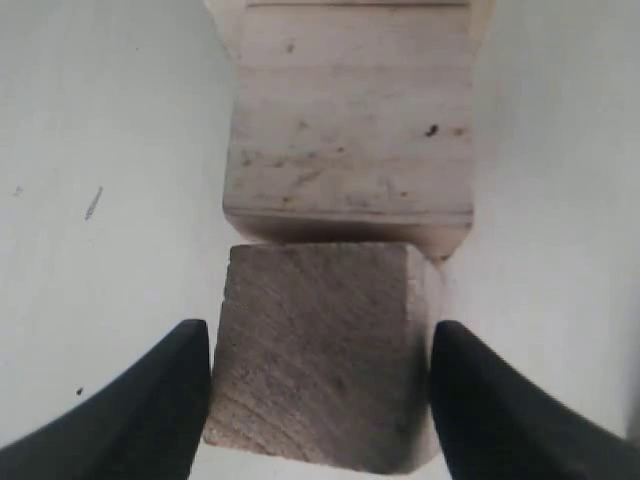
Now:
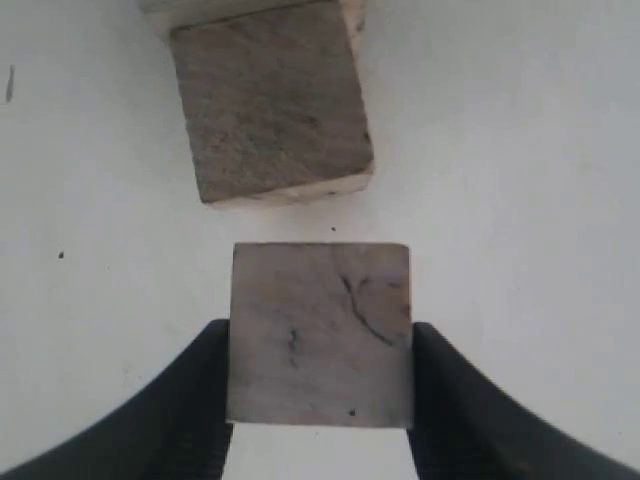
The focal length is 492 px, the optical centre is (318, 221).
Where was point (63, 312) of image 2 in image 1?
hidden
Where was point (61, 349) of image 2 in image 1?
out of view
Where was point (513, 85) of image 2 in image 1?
[615, 343]
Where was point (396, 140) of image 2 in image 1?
hidden
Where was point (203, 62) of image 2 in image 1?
[270, 268]
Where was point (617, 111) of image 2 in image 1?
out of view
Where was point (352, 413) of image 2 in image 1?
on the gripper
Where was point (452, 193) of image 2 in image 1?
hidden
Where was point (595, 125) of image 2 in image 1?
out of view
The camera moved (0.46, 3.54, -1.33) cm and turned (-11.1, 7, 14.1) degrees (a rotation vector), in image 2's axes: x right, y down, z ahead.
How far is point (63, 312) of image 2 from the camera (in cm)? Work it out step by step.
Match in image 1: hidden, so can't triangulate
Depth ≈ 18.3 cm
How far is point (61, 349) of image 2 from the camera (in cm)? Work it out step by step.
Match in image 1: out of view, so can't triangulate
Depth ≈ 18.2 cm
